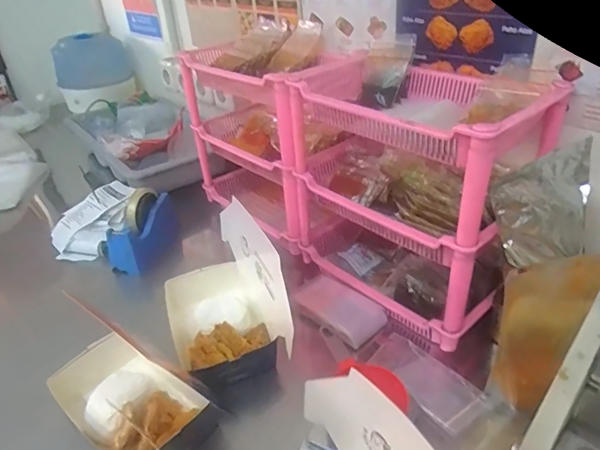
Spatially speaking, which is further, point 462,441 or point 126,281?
point 126,281

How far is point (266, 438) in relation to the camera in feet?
1.817

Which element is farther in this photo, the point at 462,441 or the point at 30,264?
the point at 30,264

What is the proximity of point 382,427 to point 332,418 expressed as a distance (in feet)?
0.214

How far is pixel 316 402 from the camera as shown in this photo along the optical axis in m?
0.451

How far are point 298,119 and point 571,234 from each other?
38.1 centimetres

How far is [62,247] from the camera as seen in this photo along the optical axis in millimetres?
870

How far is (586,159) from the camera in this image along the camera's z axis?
0.526 meters

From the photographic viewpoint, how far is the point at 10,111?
5.234 ft

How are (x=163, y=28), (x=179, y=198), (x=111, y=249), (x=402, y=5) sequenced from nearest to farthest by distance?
1. (x=402, y=5)
2. (x=111, y=249)
3. (x=179, y=198)
4. (x=163, y=28)

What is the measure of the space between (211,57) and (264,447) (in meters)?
0.688

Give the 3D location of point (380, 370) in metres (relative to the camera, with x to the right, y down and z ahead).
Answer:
(0.092, 0.167, 0.517)

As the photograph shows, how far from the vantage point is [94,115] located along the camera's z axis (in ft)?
4.360

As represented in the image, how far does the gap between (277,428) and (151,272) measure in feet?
1.360

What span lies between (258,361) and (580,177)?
1.512ft

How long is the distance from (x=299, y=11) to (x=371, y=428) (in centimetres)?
72.0

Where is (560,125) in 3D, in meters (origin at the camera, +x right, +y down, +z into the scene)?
(0.319, -0.121, 0.551)

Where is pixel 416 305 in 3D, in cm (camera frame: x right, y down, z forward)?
(16.9, 11.7, 65.4)

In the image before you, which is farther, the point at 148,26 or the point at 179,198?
the point at 148,26

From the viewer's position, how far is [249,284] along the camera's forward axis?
2.372ft

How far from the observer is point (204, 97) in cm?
111.0

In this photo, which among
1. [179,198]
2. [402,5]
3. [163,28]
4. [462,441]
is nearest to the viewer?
[462,441]

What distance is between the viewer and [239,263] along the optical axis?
72.0 cm
